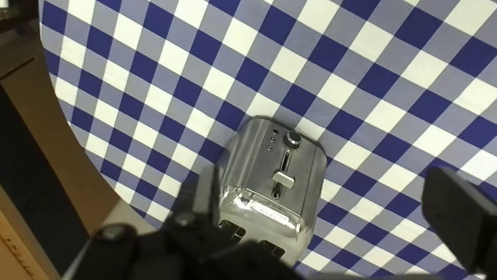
Between the point at <297, 138> and the point at <141, 164>, the lens is nearest to the point at <297, 138>.
The straight-line distance between the round knob at <293, 140> and the point at <181, 21> is 24.7 cm.
Relative to the camera, the point at <62, 252> is deeper than the round knob at <293, 140> by 55.9 cm.
In the real scene, the point at <239, 26> and the point at <297, 138> are separated by 18.9 cm, point to point.
The z-distance from the camera to the point at <181, 21> is 61.5 cm.
The z-distance from the camera to the point at <267, 43> is 60.0 cm.
The point at <416, 30> sits 53.8 cm from the camera.
